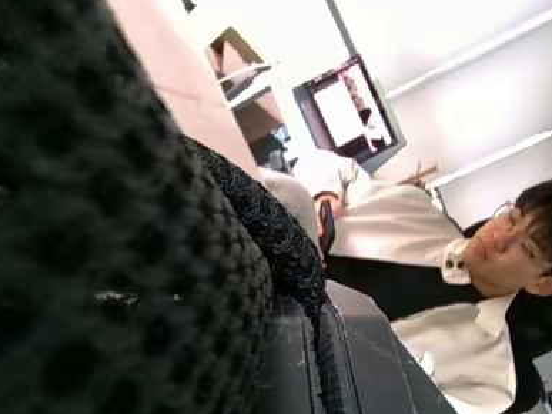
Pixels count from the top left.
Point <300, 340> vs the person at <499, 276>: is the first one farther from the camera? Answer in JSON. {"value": false}
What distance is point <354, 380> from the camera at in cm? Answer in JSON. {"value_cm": 6.6}
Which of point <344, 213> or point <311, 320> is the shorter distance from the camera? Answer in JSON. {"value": "point <311, 320>"}
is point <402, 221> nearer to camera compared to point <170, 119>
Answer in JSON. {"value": false}
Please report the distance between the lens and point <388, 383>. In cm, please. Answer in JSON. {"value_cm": 6.7}
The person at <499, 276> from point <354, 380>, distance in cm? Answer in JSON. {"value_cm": 96.7}
